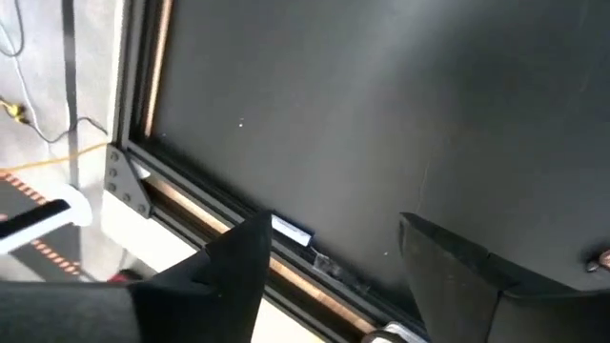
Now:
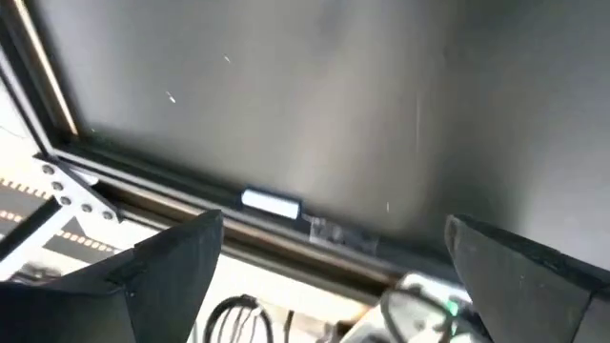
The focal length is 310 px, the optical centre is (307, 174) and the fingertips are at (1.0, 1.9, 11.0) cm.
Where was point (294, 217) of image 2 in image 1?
[305, 245]
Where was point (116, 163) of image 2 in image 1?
[172, 165]
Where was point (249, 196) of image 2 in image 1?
[272, 218]
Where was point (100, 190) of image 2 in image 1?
[144, 185]
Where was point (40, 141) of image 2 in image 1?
[121, 131]
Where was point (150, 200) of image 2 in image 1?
[182, 204]
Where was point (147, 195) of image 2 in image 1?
[182, 199]
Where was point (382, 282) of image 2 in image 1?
[363, 331]
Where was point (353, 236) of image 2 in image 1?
[349, 276]
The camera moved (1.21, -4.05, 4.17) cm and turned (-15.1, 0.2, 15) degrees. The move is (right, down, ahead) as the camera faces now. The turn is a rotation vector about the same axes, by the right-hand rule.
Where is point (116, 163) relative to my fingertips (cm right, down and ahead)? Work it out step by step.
Same point in image 1: (172, 165)
Lens distortion: small
Without the rotation = (172, 165) rotated by (15.1, -0.2, -15) degrees = (158, 119)
Shift in y = 119 - 163 = -44 px
Pixels from centre = 119 - 174 = -55 px
Depth = (focal length × move down - pixels from centre × move ahead) / shift = (310 × (-4.05) - (-55) × 4.17) / (-44) = (-1255.5 - (-229.35)) / (-44) = -1026.15 / (-44) = 23.3 cm
Right of the camera ≈ -14.5 cm
Down from the camera ≈ -0.8 cm
From the fingertips = (right, down, depth) - fingertips = (-14.5, -0.8, 23.3) - (1.0, 1.9, 11.0) = (-15.5, -2.7, 12.3) cm
Is that point where the fingertips would close? no
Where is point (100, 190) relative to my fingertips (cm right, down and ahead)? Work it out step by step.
Same point in image 1: (144, 185)
Lens distortion: small
Without the rotation = (144, 185) rotated by (15.1, -0.2, -15) degrees = (139, 146)
Shift in y = 146 - 190 = -44 px
Pixels from centre = 146 - 174 = -28 px
Depth = (focal length × move down - pixels from centre × move ahead) / shift = (310 × (-4.05) - (-28) × 4.17) / (-44) = (-1255.5 - (-116.76)) / (-44) = -1138.74 / (-44) = 25.9 cm
Right of the camera ≈ -17.5 cm
Down from the camera ≈ 1.3 cm
From the fingertips = (right, down, depth) - fingertips = (-17.5, 1.3, 25.9) - (1.0, 1.9, 11.0) = (-18.5, -0.6, 14.9) cm
Is that point where the fingertips would close? no
